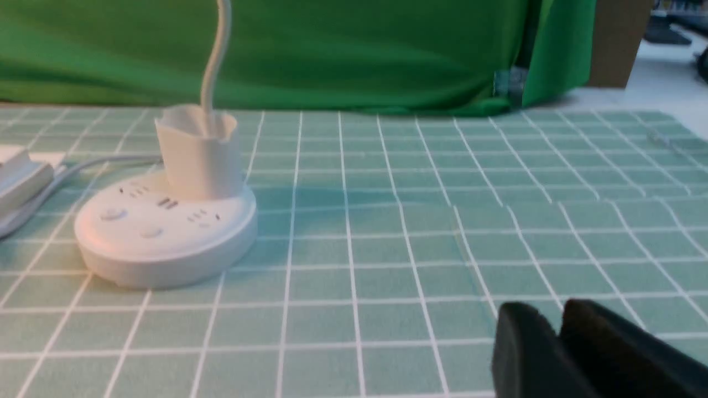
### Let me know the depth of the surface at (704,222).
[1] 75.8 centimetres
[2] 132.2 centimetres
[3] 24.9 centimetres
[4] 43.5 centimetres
[4]

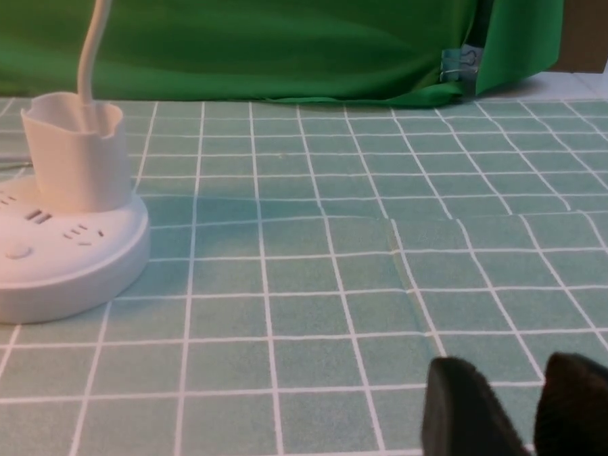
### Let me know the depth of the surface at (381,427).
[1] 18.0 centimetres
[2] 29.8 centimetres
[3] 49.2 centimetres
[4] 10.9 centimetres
[2]

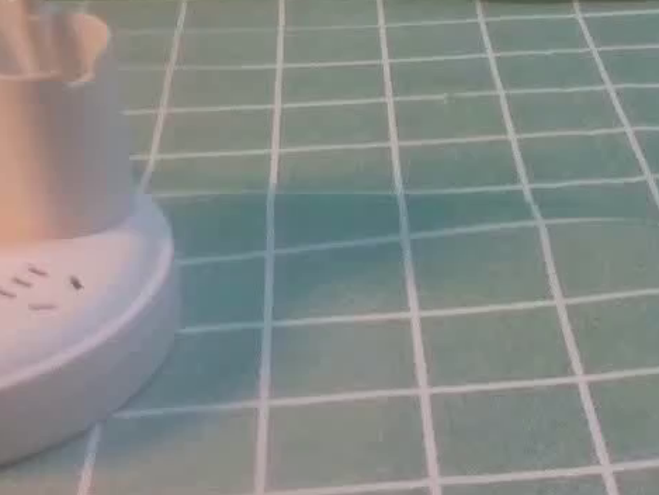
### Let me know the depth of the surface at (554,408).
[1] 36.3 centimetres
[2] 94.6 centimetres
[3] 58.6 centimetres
[1]

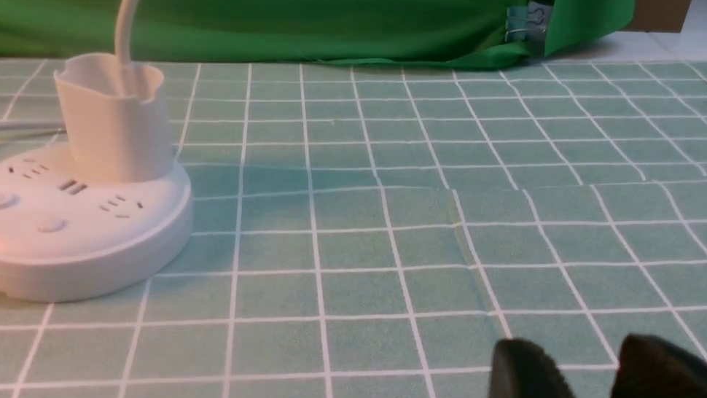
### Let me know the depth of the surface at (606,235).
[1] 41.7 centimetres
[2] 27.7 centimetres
[1]

